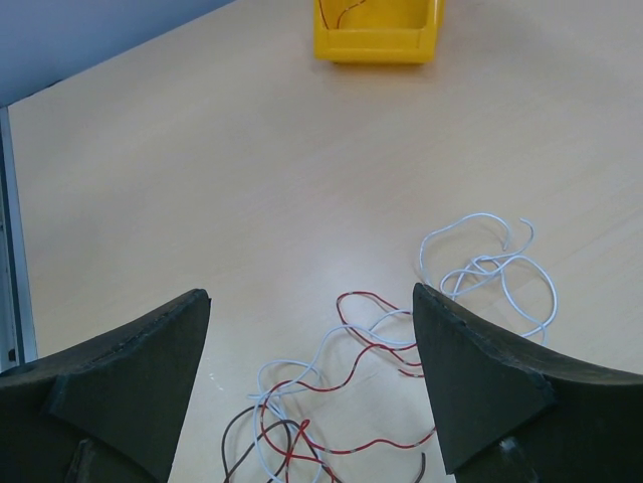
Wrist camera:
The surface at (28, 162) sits 43.0 centimeters from the camera.
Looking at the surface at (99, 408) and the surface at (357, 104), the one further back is the surface at (357, 104).
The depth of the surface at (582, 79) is 36.4 centimeters.
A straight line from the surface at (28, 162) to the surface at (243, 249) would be 28.9 centimeters long.
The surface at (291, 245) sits 32.7 centimeters from the camera.
